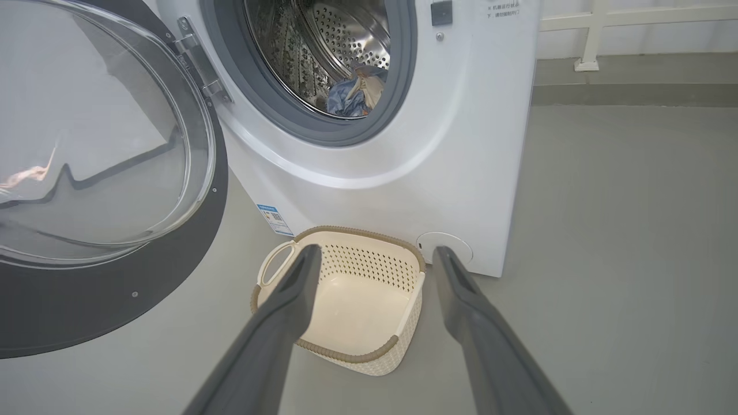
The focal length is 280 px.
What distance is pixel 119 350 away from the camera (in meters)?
0.683

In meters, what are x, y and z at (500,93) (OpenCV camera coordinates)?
(0.153, -0.156, 0.318)

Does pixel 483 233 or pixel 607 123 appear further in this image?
pixel 607 123

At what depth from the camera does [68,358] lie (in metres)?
0.699

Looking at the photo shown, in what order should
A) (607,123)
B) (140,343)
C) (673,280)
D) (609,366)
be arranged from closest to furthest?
(609,366)
(673,280)
(140,343)
(607,123)

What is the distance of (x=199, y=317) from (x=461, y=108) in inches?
28.88

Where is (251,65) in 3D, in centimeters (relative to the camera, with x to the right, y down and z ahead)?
(-20.3, -29.1, 49.7)

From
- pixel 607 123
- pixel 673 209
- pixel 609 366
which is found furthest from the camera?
pixel 607 123

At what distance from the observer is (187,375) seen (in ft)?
1.938

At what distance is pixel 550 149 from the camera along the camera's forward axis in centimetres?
82.7

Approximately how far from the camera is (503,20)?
271mm

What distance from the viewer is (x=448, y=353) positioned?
19.59 inches

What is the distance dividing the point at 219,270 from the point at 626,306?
0.927 meters

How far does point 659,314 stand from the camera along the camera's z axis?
455mm

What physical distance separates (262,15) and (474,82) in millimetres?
478

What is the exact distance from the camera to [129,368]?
636mm

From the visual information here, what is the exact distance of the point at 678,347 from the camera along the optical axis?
0.416 m

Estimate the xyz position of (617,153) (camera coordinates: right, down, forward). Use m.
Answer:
(0.688, -0.210, 0.750)

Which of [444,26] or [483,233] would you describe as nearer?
[444,26]

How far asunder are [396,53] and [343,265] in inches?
17.47

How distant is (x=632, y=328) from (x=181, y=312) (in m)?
0.956

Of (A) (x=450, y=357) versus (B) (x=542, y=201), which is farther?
(B) (x=542, y=201)

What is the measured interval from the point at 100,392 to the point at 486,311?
88.9cm
